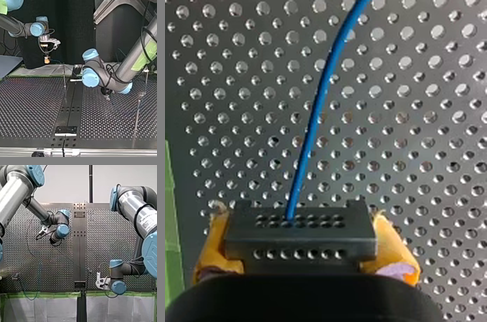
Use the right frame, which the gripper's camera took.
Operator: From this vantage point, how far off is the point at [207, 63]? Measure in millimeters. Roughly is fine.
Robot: 317 millimetres
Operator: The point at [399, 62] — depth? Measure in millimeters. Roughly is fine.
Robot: 306 millimetres
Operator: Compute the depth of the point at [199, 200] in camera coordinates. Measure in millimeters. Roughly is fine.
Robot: 369 millimetres
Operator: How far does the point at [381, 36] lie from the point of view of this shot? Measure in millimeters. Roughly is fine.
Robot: 300 millimetres
